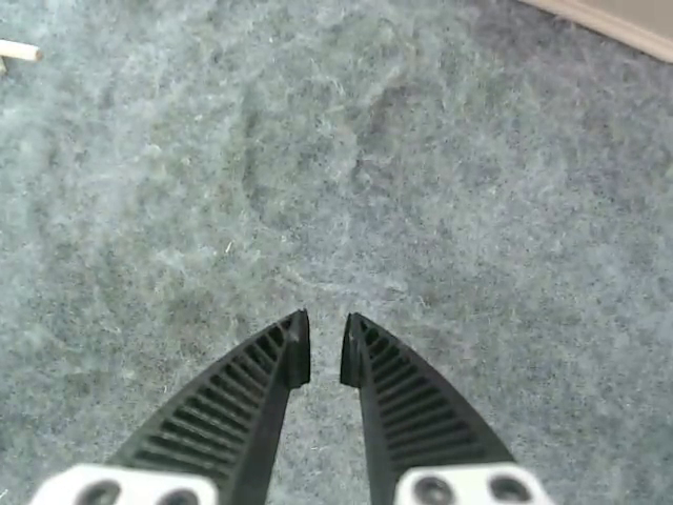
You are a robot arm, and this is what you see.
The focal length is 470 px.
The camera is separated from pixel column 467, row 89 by 193 mm.
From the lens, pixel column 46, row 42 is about 202 mm away.
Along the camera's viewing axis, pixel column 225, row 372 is 108 mm out.
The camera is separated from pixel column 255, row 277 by 186 mm.
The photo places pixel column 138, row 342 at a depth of 186 mm.
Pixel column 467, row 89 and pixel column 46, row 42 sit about 179 mm from each other.
